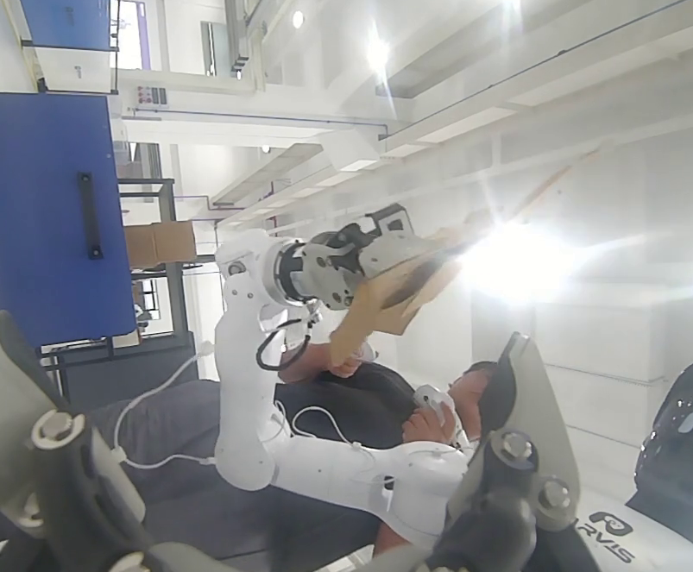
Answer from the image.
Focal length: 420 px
> Looking at this photo, what's the depth of point (x=604, y=107)?
(A) 9.09 m
(B) 2.42 m
(C) 17.62 m
(D) 4.69 m
D
> Could you estimate how far point (x=381, y=138) is from the camera?
(A) 6.85 m
(B) 18.80 m
(C) 11.35 m
(D) 4.13 m
A
> Can you tell if point (x=360, y=91) is closer to the camera than point (x=578, y=335)?
(A) No
(B) Yes
A
> Tell me the distance from the viewpoint to point (x=428, y=257).
(A) 0.54 m
(B) 0.32 m
B
> Which is closer: point (x=608, y=462), point (x=54, y=32)?
(A) point (x=54, y=32)
(B) point (x=608, y=462)
A
> If I drew a straight line from point (x=381, y=138) to point (x=578, y=335), how long would it be?
(A) 1.93 m
(B) 8.47 m
(C) 17.76 m
(D) 4.04 m
D
> What is the Euclidean distance between point (x=428, y=257) and point (x=604, y=107)?
(A) 10.56 m
(B) 39.86 m
(C) 20.51 m
(D) 5.43 m
D
> How far is point (x=54, y=32) from point (x=608, y=462)?
(A) 16.11 m
(B) 8.10 m
(C) 11.42 m
(D) 5.74 m
B
